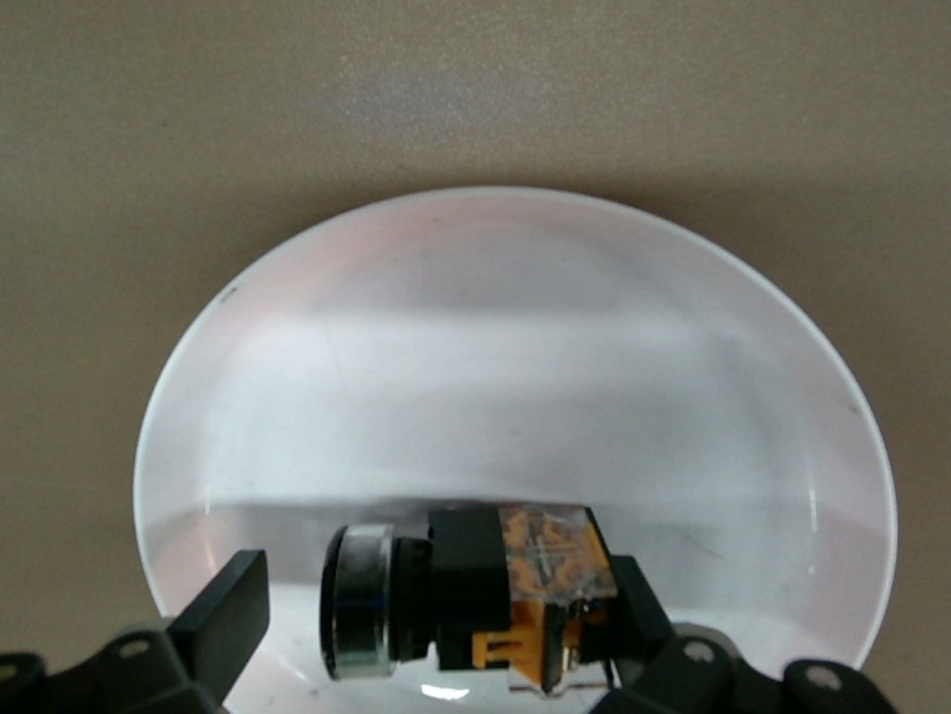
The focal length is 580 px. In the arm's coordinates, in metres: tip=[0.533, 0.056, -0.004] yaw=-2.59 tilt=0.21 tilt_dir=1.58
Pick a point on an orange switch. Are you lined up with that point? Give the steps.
Orange switch: at (491, 589)
Going straight down, the gripper lands at: (441, 569)
Error right in the image ≈ 0.018 m
Error up in the image ≈ 0.021 m, after correcting for the viewing angle (in raw pixels, the point is below the landing spot)
Image right, in the arm's axes = (cos(yaw), sin(yaw)) = (cos(-2.59), sin(-2.59)) = (-0.852, -0.524)
Image up, in the arm's axes = (-sin(yaw), cos(yaw)) = (0.524, -0.852)
Move = error right × image right + error up × image up = 0.018 × (-0.852, -0.524) + 0.021 × (0.524, -0.852) = (-0.004, -0.027) m
Target = tip + move = (0.533, 0.056) + (-0.004, -0.027) = (0.529, 0.029) m
Distance to move = √((-0.004)² + (-0.027)²) = 0.027 m
Lined up (within 0.02 m)? 0.027 ≥ 0.02, so no
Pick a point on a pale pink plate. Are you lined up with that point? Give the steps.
Pale pink plate: at (519, 344)
Going straight down, the gripper lands at: (441, 569)
Error right in the image ≈ 0.023 m
Error up in the image ≈ 0.067 m
Image right, in the arm's axes = (cos(yaw), sin(yaw)) = (cos(-2.59), sin(-2.59)) = (-0.852, -0.524)
Image up, in the arm's axes = (-sin(yaw), cos(yaw)) = (0.524, -0.852)
Move = error right × image right + error up × image up = 0.023 × (-0.852, -0.524) + 0.067 × (0.524, -0.852) = (0.016, -0.069) m
Target = tip + move = (0.533, 0.056) + (0.016, -0.069) = (0.549, -0.013) m
Distance to move = √(0.016² + (-0.069)²) = 0.071 m
Lined up (within 0.02 m)? 0.071 ≥ 0.02, so no
